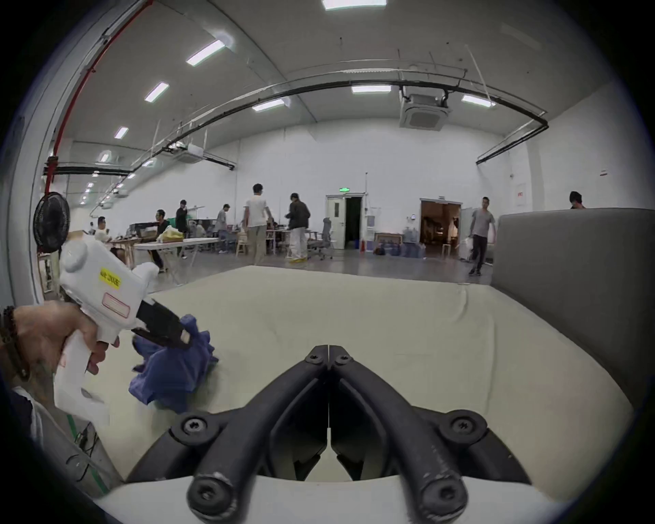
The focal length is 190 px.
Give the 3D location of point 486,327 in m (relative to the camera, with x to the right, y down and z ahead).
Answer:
(0.604, 0.248, 0.547)

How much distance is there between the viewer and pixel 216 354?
0.430m

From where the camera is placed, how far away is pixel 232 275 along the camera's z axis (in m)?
1.256

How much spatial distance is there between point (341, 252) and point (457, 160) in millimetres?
5635

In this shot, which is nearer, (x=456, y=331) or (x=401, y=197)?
(x=456, y=331)

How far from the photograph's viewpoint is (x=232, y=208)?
817.0 centimetres

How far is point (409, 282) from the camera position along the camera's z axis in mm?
1195

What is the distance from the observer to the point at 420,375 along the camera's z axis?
0.382 metres

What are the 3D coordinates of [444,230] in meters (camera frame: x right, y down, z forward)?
(4.542, -1.245, 6.642)

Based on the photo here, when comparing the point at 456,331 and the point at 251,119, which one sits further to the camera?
the point at 251,119

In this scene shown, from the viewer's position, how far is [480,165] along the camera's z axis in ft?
17.157

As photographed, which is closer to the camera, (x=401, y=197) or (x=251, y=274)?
(x=251, y=274)

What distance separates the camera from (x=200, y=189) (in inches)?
336.33

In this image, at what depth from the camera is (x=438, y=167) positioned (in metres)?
5.778

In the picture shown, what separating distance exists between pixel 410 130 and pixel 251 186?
693.5 cm

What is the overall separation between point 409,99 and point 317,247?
4090 mm

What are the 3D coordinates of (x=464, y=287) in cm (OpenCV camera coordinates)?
(88.3, 16.4, 104.6)

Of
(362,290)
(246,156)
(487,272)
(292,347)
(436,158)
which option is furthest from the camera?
(246,156)

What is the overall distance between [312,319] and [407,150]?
7419 millimetres

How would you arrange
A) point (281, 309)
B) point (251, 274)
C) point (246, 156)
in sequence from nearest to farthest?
1. point (281, 309)
2. point (251, 274)
3. point (246, 156)

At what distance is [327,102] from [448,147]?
4.676m

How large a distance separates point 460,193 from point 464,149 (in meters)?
1.840

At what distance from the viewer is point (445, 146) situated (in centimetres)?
552.2
